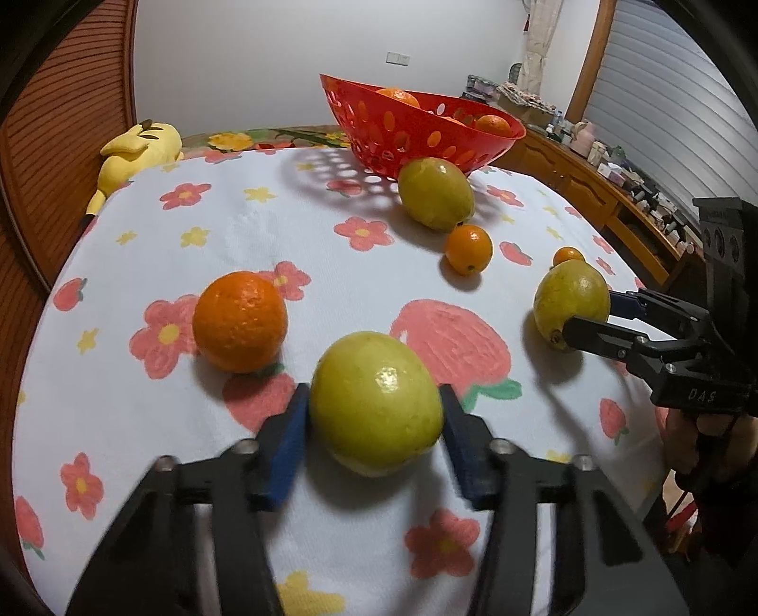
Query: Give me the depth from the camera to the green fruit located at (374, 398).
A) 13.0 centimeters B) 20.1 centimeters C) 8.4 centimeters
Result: C) 8.4 centimeters
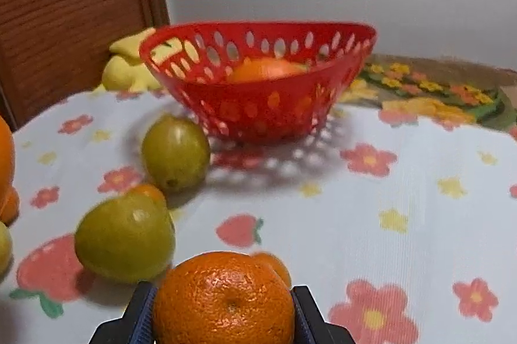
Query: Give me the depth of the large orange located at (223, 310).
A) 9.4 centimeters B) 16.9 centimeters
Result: A) 9.4 centimeters
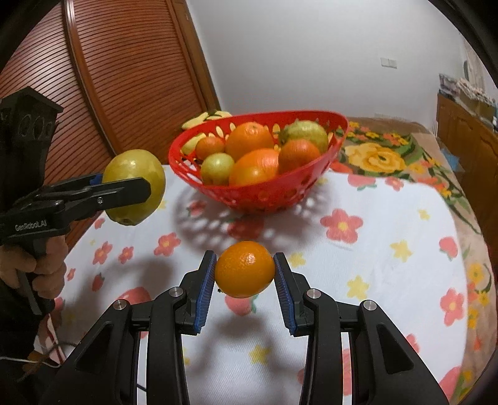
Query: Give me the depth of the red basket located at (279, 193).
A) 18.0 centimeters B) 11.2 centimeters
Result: A) 18.0 centimeters
